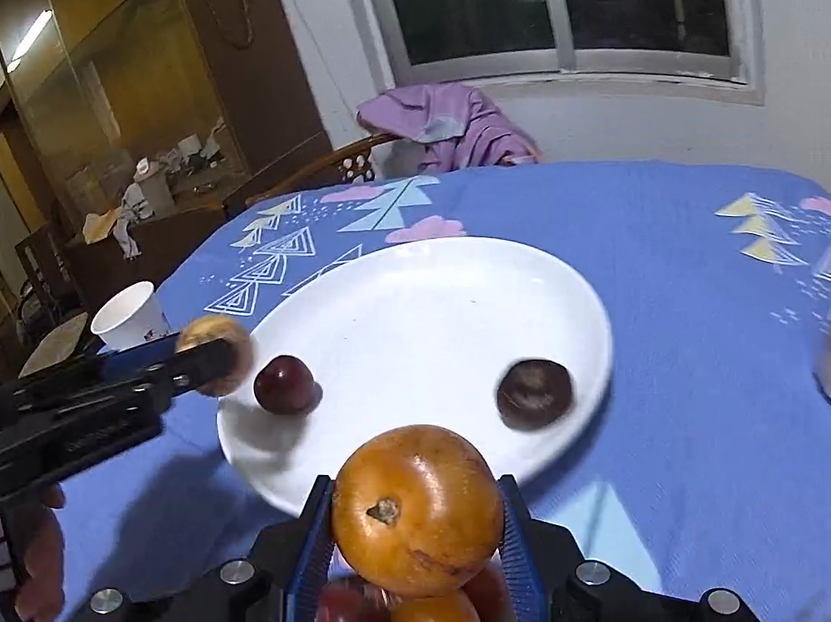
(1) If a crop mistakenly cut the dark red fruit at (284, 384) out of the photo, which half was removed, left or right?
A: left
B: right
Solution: A
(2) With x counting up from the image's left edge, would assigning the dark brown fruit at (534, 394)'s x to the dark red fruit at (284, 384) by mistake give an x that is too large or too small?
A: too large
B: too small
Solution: A
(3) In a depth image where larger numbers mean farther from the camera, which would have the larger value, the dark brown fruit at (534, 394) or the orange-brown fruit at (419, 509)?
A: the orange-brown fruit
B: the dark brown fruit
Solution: B
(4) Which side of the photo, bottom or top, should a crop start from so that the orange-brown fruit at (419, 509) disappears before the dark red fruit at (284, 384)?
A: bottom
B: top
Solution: A
